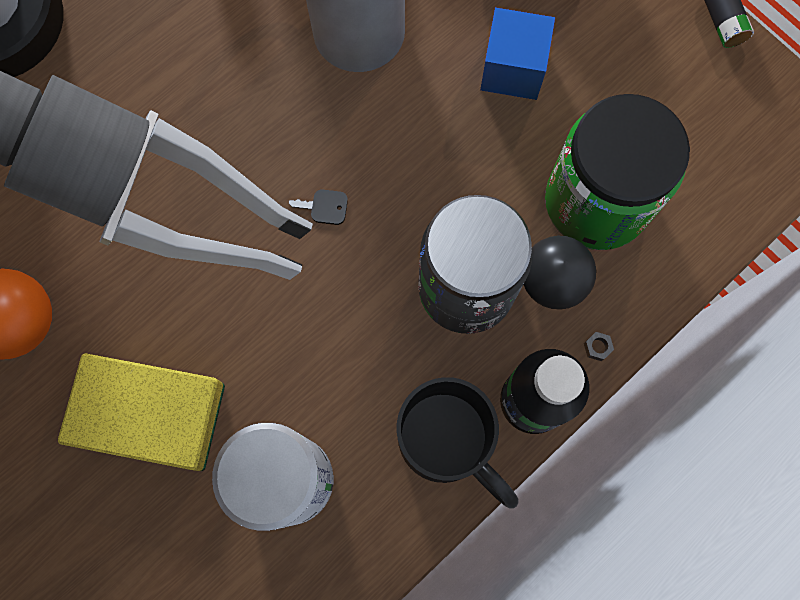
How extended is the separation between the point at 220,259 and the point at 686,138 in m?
0.328

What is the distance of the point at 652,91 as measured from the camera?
710mm

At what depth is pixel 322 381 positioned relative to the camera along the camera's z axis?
0.655 m

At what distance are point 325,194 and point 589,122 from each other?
0.222 meters

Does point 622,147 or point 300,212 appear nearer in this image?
point 622,147

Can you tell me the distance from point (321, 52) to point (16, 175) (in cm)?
31.4

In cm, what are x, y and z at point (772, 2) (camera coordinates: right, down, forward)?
(78.4, -62.6, 176.4)

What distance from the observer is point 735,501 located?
13.92 inches

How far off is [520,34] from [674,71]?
0.146 m

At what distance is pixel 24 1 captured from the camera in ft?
2.283

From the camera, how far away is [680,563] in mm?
342

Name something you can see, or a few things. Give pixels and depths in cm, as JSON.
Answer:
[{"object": "block", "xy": [517, 53], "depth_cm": 66.6}, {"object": "sponge", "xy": [142, 412], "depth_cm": 62.2}]

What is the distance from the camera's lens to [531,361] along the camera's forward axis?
0.565 meters

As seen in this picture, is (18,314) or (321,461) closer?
(321,461)

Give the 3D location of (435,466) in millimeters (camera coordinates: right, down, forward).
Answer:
(27, 126, 636)

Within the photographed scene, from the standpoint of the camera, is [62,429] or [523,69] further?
[523,69]

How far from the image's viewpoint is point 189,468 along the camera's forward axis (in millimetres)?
614

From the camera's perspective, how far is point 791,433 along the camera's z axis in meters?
0.372
